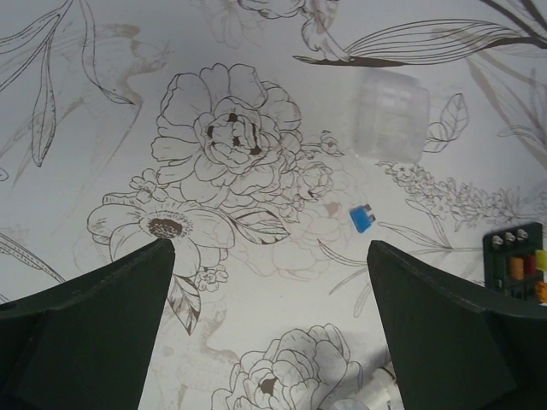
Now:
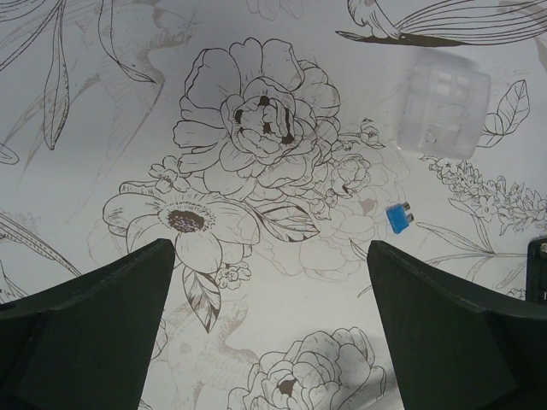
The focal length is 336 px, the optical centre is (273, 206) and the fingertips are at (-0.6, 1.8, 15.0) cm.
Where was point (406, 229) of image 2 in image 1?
[369, 229]
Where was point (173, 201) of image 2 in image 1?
[153, 210]
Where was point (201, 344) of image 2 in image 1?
[183, 346]
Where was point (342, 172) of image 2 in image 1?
[307, 179]
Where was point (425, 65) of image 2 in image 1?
[372, 82]
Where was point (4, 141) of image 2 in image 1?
out of view
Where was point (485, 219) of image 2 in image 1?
[441, 217]
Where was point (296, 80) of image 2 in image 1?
[260, 99]
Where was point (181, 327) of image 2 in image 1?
[164, 330]
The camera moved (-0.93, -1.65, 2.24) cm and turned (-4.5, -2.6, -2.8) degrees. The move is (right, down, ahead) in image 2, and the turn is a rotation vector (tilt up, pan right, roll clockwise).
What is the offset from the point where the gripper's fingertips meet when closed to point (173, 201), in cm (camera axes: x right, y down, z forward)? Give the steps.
In image 1: (153, 210)
Lens distortion: small
Without the rotation = (153, 210) rotated by (4.5, 2.6, 2.8) degrees = (170, 178)
Disparity in y = 178 − 201 = -23 px
Pixels from centre = 178 − 206 = -28 px
Depth = (focal length × move down − pixels from centre × move ahead) / disparity = (336 × (-1.65) − (-28) × 2.24) / (-23) = (-554.4 − (-62.72)) / (-23) = -491.68 / (-23) = 21.4 cm
Right of the camera = (x − centre x) × depth / focal length = (173 − 273) × 21.4 / 336 = -6.4 cm
Down from the camera = (y − centre y) × depth / focal length = (201 − 206) × 21.4 / 336 = -0.3 cm
Offset = (right, down, depth) − fingertips = (-6.4, -0.3, 21.4) − (-0.6, 1.8, 15.0) = (-5.8, -2.1, 6.4) cm
Between the fingers? no
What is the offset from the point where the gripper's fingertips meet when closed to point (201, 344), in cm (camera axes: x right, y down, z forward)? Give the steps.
In image 1: (183, 346)
Lens distortion: small
Without the rotation = (183, 346) rotated by (4.5, 2.6, 2.8) degrees = (196, 311)
Disparity in y = 311 − 344 = -33 px
Pixels from centre = 311 − 206 = 105 px
Depth = (focal length × move down − pixels from centre × move ahead) / disparity = (336 × (-1.65) − 105 × 2.24) / (-33) = (-554.4 − 235.2) / (-33) = -789.6 / (-33) = 23.9 cm
Right of the camera = (x − centre x) × depth / focal length = (201 − 273) × 23.9 / 336 = -5.1 cm
Down from the camera = (y − centre y) × depth / focal length = (344 − 206) × 23.9 / 336 = 9.8 cm
Offset = (right, down, depth) − fingertips = (-5.1, 9.8, 23.9) − (-0.6, 1.8, 15.0) = (-4.5, 8.0, 8.9) cm
Between the fingers? no
